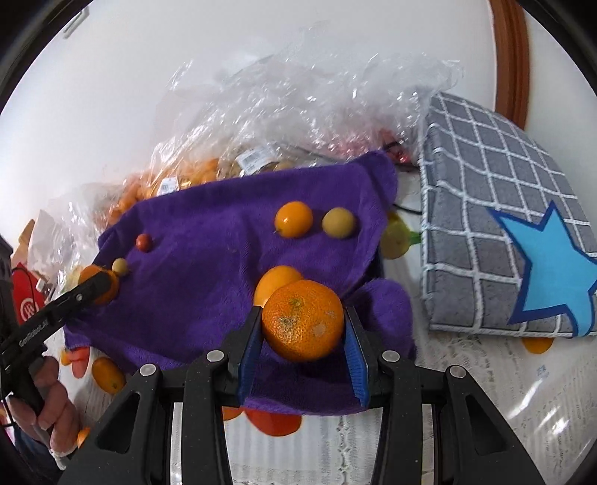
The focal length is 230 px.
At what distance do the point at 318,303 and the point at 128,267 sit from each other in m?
0.245

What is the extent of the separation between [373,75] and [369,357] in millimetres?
245

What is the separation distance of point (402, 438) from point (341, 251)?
0.492 ft

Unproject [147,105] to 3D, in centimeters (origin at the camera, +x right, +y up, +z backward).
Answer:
(-28.7, 27.3, -28.8)

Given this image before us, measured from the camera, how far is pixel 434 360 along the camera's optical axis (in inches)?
4.47

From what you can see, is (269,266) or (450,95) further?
(450,95)

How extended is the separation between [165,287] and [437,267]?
0.759 ft

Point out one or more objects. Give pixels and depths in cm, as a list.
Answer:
- mandarin (302, 320): 9.7 cm

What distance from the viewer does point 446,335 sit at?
0.121 metres

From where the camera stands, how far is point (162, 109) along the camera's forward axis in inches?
11.68

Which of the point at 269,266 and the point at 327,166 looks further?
the point at 327,166

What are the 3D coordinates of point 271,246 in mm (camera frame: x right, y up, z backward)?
(-27, 6, -201)

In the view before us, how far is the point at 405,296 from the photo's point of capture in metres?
0.115

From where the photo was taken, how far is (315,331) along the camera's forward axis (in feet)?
0.312

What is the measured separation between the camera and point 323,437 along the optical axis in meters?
0.098

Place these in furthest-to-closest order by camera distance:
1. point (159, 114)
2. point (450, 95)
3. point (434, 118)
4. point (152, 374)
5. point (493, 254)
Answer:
point (159, 114) > point (450, 95) > point (434, 118) > point (493, 254) > point (152, 374)

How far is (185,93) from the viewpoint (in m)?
0.282

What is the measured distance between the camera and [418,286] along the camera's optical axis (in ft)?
0.501
